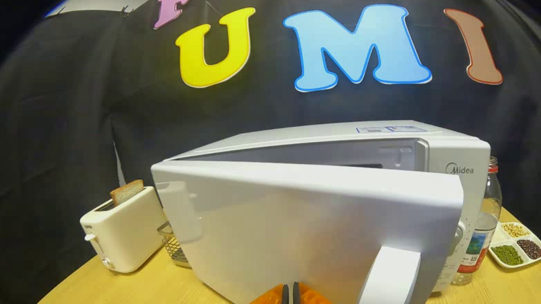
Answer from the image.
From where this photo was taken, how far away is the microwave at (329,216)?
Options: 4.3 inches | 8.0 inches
4.3 inches
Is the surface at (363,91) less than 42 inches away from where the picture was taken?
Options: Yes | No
Yes
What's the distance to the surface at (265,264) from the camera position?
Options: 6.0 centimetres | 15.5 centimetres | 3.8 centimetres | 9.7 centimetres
15.5 centimetres
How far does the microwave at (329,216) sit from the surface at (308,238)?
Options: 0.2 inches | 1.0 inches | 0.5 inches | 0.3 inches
1.0 inches
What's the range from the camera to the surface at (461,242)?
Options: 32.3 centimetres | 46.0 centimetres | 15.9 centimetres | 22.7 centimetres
15.9 centimetres
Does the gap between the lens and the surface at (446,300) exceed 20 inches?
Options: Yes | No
No
